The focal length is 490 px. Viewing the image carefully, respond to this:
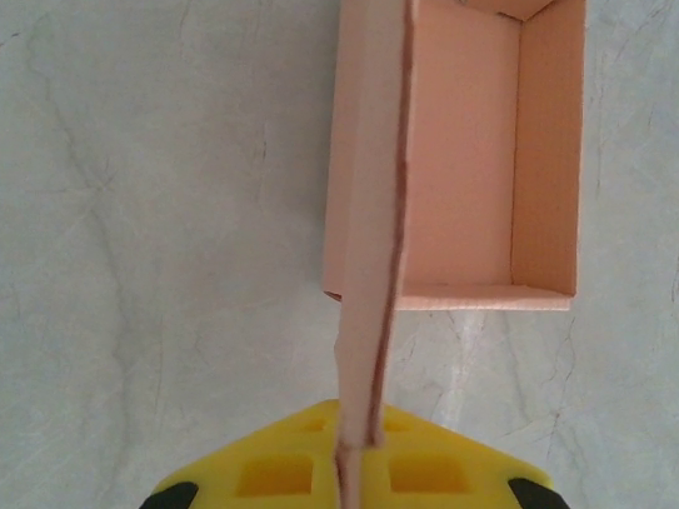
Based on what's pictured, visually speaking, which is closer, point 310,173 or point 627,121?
point 310,173

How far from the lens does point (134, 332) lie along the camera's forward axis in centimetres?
20.8

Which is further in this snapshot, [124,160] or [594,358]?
[594,358]

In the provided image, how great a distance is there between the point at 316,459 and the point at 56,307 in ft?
0.567

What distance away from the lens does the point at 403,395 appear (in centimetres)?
23.5

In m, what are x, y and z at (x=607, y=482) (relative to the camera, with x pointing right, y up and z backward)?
(0.143, -0.121, -0.260)

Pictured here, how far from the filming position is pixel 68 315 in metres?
0.202

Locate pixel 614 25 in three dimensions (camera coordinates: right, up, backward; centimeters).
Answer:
(15.4, 12.8, -26.7)

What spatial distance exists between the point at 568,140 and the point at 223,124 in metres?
0.157

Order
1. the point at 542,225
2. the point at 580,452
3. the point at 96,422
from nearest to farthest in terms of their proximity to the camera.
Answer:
the point at 96,422 < the point at 542,225 < the point at 580,452

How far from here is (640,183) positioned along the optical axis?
269 millimetres

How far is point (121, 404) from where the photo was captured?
0.207 m

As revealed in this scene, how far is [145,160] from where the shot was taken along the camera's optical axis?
0.689 feet

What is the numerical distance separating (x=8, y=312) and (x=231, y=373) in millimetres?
93

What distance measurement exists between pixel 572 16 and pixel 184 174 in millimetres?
190

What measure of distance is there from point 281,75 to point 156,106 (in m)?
0.057

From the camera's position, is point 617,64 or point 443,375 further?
point 617,64

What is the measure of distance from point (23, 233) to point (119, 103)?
6.6 cm

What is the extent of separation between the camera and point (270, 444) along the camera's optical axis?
0.242 ft

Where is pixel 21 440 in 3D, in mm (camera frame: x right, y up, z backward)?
(-127, -74, -198)

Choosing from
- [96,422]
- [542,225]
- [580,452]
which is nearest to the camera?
[96,422]

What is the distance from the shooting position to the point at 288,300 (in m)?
0.223

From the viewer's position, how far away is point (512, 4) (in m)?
0.231
